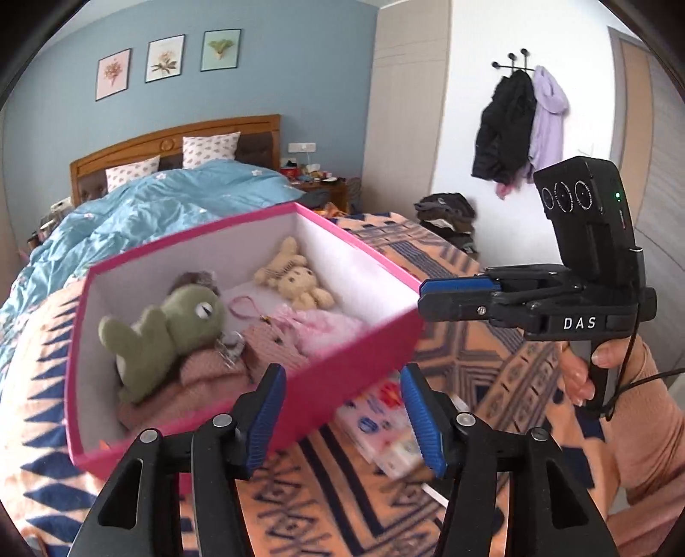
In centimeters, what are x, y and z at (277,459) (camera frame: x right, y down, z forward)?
(-5.7, 13.2, 19.1)

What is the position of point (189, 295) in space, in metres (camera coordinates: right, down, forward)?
(-0.136, -0.006, 0.205)

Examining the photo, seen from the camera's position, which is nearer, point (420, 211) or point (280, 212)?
point (280, 212)

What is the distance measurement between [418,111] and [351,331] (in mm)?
2017

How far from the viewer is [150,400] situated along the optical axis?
0.169 meters

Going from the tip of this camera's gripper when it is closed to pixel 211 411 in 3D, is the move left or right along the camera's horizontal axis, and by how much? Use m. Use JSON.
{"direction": "left", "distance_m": 0.069}

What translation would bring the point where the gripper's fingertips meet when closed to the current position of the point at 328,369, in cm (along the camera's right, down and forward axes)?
(-1.0, 0.7, 3.1)

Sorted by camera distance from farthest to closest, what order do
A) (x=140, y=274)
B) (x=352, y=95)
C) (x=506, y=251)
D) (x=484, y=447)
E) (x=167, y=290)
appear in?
(x=352, y=95) → (x=506, y=251) → (x=167, y=290) → (x=140, y=274) → (x=484, y=447)

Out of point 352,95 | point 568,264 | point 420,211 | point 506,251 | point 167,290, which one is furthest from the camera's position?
point 352,95

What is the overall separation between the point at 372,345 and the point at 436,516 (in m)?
0.159

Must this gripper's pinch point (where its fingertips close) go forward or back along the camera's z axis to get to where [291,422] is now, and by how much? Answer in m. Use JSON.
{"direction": "forward", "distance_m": 0.044}

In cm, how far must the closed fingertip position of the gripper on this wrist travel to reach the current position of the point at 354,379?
7.1

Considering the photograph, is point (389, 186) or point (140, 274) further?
point (389, 186)

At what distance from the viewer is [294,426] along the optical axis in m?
0.183

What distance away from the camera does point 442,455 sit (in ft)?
0.215

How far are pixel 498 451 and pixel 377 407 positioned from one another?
155 millimetres

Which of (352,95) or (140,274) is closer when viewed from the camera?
(140,274)

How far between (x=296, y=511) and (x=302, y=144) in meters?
2.364

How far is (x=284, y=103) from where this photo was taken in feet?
5.383

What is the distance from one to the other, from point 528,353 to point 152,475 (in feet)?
1.348

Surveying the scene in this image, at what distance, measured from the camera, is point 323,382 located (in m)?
0.167

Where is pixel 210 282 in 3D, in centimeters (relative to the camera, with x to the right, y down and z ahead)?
(-14.5, -2.2, 25.9)

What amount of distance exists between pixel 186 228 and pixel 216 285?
681 millimetres

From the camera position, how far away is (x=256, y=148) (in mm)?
1690

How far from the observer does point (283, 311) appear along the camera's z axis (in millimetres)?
285

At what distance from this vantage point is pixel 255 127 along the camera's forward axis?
162.5 centimetres

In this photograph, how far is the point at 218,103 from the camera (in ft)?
4.596
